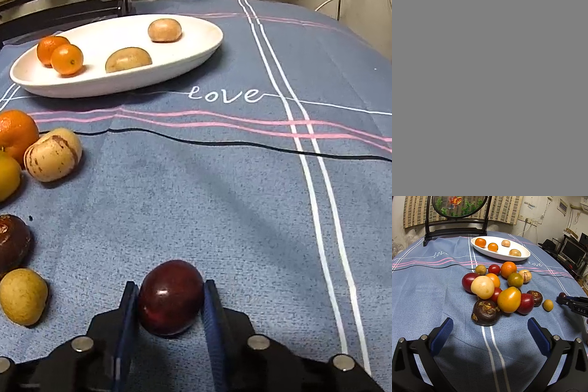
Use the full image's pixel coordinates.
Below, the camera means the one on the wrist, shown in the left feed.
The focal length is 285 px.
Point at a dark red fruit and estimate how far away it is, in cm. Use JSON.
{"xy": [170, 297], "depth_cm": 10.5}
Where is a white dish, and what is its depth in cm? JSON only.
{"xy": [82, 84], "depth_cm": 21.3}
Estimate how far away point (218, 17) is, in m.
0.384
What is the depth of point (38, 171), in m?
0.170
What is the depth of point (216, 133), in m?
0.199
